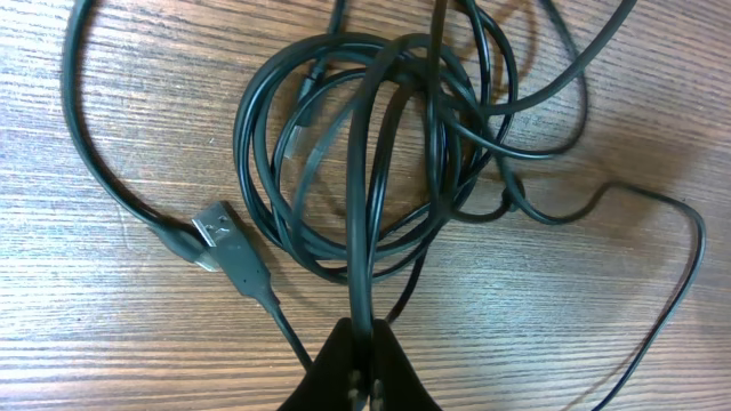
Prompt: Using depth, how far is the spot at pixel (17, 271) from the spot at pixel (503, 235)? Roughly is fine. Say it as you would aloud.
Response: Twenty centimetres.

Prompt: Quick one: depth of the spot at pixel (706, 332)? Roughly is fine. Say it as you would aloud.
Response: Twenty-seven centimetres.

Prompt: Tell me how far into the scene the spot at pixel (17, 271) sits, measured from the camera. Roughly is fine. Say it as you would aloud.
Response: Fourteen centimetres.

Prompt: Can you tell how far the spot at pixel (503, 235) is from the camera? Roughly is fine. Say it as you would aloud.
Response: Nineteen centimetres.

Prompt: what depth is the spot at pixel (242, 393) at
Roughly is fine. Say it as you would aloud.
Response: Nineteen centimetres.

